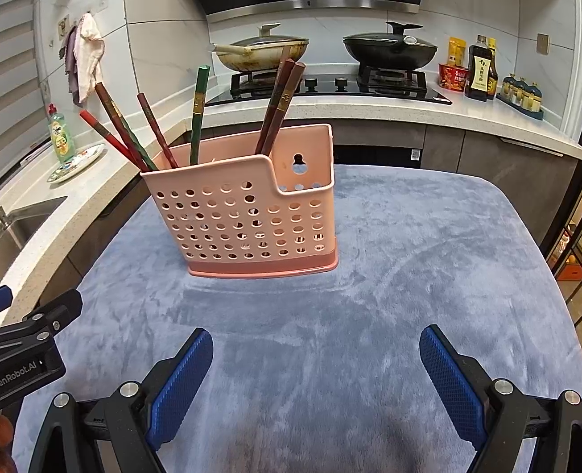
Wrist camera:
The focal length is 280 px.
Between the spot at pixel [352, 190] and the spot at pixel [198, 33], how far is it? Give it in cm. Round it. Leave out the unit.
108

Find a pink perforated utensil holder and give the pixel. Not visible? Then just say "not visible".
[249, 220]

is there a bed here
Nope.

